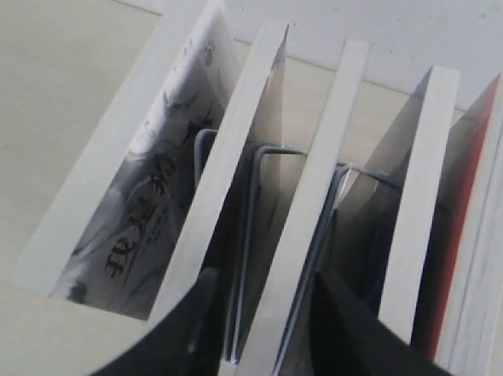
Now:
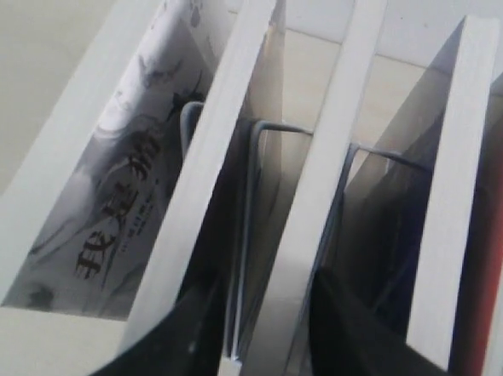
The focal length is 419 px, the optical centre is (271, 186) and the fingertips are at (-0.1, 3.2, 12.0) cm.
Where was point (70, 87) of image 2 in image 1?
[106, 117]
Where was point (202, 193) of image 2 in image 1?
[214, 206]
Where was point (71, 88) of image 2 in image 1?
[107, 118]
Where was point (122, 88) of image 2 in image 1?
[149, 118]
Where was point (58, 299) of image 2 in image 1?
[90, 294]
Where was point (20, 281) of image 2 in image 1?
[64, 276]
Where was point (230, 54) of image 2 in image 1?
[239, 92]
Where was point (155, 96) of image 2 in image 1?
[174, 124]
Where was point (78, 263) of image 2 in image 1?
[107, 264]
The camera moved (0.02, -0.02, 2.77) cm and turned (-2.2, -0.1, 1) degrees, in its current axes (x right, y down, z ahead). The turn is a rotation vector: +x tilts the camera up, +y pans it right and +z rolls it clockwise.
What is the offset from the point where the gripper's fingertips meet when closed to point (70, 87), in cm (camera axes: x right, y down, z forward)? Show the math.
In image 1: (106, 117)
Lens distortion: small
Without the rotation = (106, 117) rotated by (2.2, 0.1, -1) degrees = (104, 103)
Disparity in x = 104 - 70 = 34 px
Pixels from centre = 104 - 271 = -167 px
Depth = (focal length * move right - pixels from centre * move ahead) / disparity = (419 * 0.02 - (-167) * 2.77) / 34 = (8.38 - (-462.59)) / 34 = 470.97 / 34 = 13.9 cm
Right of the camera = (x - centre x) * depth / focal length = (70 - 271) * 13.9 / 419 = -6.7 cm
Down from the camera = (y - centre y) * depth / focal length = (87 - 186) * 13.9 / 419 = -3.3 cm
From the fingertips = (right, down, depth) - fingertips = (-6.7, -3.3, 13.9) - (-0.1, 3.2, 12.0) = (-6.6, -6.5, 1.9) cm
Would the fingertips close on that exact spot? no
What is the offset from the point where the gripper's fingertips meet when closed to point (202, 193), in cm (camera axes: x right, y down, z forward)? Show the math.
In image 1: (214, 206)
Lens distortion: small
Without the rotation = (214, 206) rotated by (2.2, 0.1, -1) degrees = (215, 191)
Disparity in x = 215 - 202 = 13 px
Pixels from centre = 215 - 271 = -56 px
Depth = (focal length * move right - pixels from centre * move ahead) / disparity = (419 * 0.02 - (-56) * 2.77) / 13 = (8.38 - (-155.12)) / 13 = 163.5 / 13 = 12.6 cm
Right of the camera = (x - centre x) * depth / focal length = (202 - 271) * 12.6 / 419 = -2.1 cm
Down from the camera = (y - centre y) * depth / focal length = (193 - 186) * 12.6 / 419 = 0.2 cm
From the fingertips = (right, down, depth) - fingertips = (-2.1, 0.2, 12.6) - (-0.1, 3.2, 12.0) = (-2.0, -3.0, 0.6) cm
Would the fingertips close on that exact spot? no
